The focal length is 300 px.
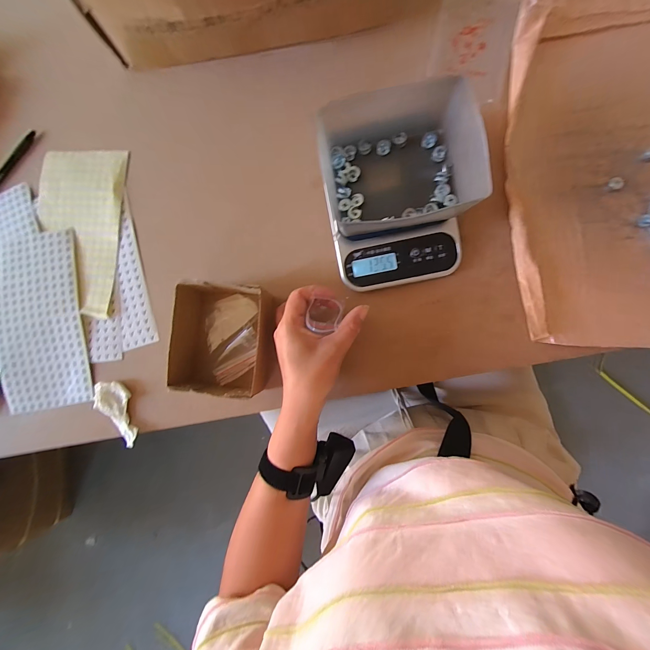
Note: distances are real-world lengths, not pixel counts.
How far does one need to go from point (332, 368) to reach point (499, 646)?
20.6cm

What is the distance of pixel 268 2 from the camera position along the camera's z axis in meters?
0.340

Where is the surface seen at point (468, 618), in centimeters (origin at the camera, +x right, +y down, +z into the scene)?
(8.0, 16.3, 16.6)

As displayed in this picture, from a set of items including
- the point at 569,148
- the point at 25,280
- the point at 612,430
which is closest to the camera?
the point at 569,148

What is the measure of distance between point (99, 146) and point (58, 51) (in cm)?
14.0

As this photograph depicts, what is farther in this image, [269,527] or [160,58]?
[160,58]

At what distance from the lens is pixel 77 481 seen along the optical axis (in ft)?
3.649

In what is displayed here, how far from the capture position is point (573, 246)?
0.362m

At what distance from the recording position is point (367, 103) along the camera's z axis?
331 millimetres

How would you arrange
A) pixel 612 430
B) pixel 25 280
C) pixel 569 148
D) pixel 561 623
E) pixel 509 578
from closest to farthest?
1. pixel 561 623
2. pixel 509 578
3. pixel 569 148
4. pixel 25 280
5. pixel 612 430

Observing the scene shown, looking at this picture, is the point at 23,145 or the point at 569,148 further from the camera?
the point at 23,145

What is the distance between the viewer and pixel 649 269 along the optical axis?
350mm

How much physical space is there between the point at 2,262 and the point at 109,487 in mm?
1160

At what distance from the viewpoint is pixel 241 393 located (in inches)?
13.45

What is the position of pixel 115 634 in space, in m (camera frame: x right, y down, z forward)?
(-0.829, 1.222, 1.178)

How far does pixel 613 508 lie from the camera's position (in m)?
0.931

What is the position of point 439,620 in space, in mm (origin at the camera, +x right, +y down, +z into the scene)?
(65, 168, 170)

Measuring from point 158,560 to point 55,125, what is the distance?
1580 millimetres

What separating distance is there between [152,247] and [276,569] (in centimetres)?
41.4

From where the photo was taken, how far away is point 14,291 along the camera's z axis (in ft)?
1.398

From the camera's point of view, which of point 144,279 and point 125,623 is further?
point 125,623

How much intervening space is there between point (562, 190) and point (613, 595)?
396 mm

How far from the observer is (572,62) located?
0.372m
